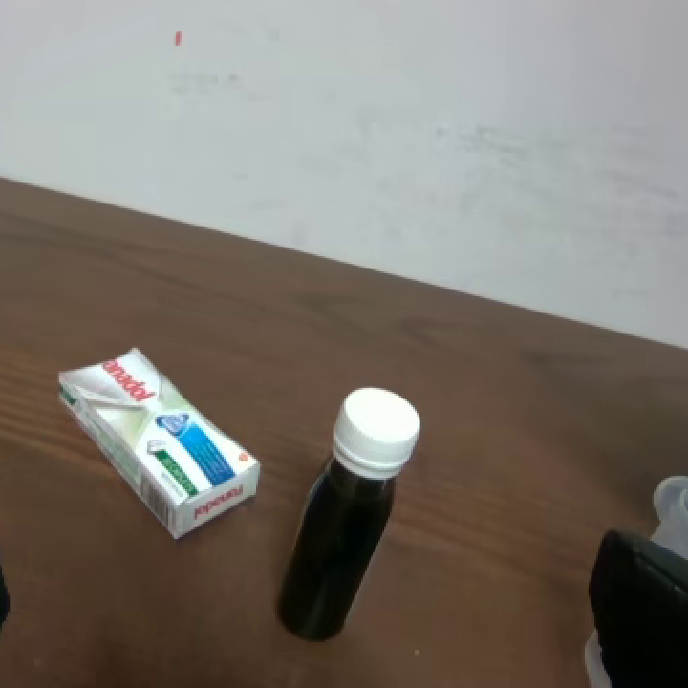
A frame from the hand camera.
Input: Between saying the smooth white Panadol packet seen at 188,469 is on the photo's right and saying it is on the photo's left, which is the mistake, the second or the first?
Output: The first
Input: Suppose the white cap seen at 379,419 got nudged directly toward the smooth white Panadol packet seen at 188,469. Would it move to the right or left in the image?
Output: Left
